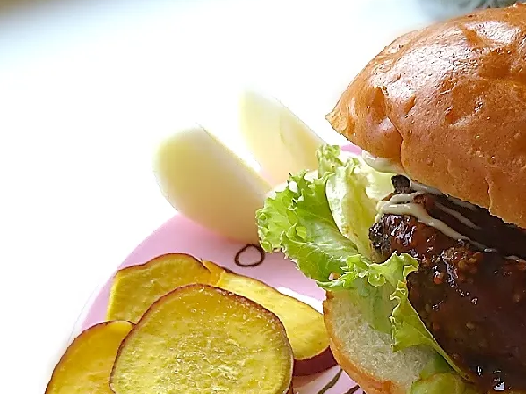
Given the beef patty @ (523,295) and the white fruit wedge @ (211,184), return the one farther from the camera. The white fruit wedge is deeper.
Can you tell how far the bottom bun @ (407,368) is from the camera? The bottom bun @ (407,368) sits about 32.8 cm away.
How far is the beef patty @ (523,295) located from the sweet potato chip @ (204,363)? ~7.7 cm
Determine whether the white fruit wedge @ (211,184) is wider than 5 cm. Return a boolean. False
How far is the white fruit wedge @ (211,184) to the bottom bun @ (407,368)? Roughly 9.3 cm.
